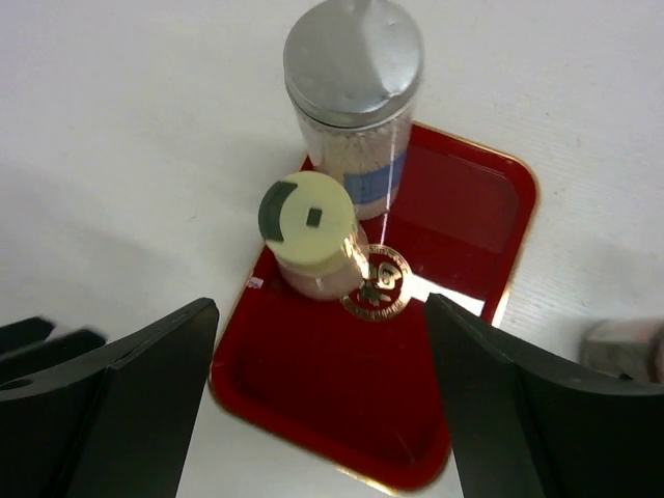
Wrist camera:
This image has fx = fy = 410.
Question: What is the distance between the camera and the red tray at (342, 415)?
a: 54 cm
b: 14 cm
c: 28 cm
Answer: c: 28 cm

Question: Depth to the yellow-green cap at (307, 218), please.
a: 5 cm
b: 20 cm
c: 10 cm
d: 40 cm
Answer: b: 20 cm

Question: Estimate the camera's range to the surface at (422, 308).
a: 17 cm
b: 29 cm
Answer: b: 29 cm

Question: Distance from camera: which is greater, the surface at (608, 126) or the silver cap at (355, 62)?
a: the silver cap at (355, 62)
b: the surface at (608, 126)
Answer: b: the surface at (608, 126)

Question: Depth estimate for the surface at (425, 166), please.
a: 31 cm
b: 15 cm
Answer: a: 31 cm

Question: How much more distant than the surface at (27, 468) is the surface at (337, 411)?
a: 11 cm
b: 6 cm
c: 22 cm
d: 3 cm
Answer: c: 22 cm

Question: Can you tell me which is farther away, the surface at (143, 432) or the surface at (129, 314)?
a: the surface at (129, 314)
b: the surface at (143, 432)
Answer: a: the surface at (129, 314)

